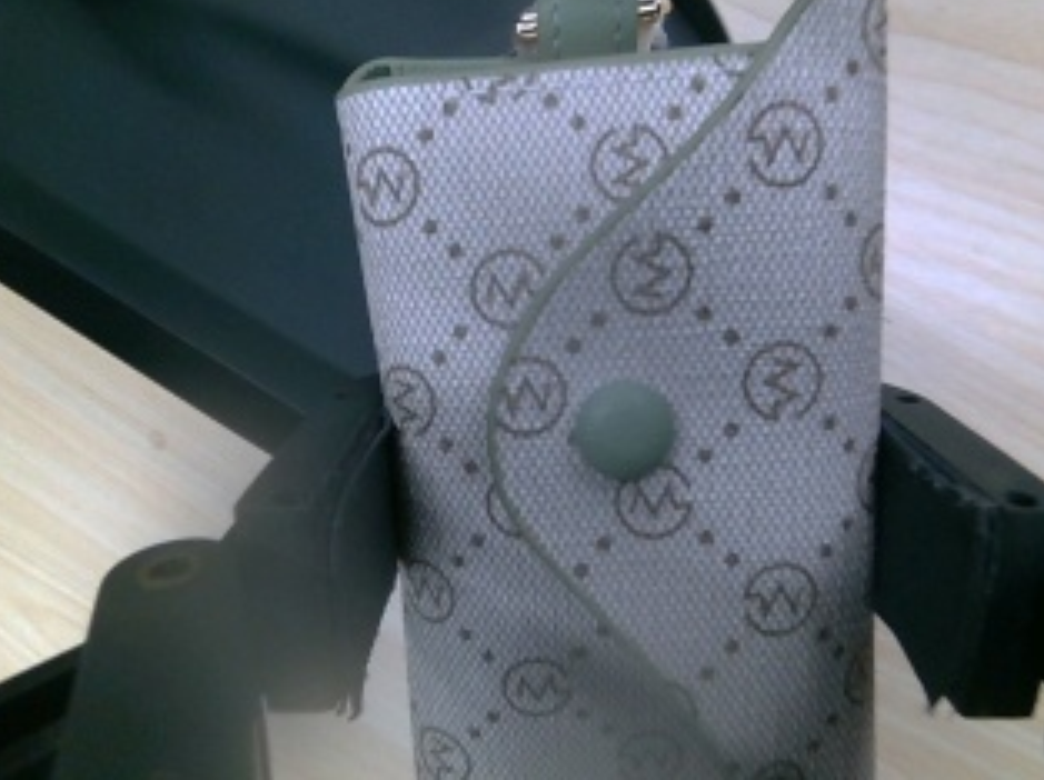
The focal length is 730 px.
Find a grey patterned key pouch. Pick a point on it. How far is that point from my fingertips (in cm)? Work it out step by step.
Where the fingertips would meet: pixel (610, 421), depth ≈ 11.2 cm
Grey patterned key pouch: pixel (618, 201), depth ≈ 7.0 cm
Forward = object depth - fingertip depth = 7.0 - 11.2 = -4.2 cm
Right of the fingertips ≈ -0.2 cm
Down from the fingertips ≈ -2.4 cm
Total distance = sqrt(forward^2 + right^2 + down^2) = sqrt((-4.2)^2 + (-0.2)^2 + (-2.4)^2) = 4.8 cm
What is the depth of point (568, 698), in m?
0.081
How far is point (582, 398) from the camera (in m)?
0.074
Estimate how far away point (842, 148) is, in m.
0.069
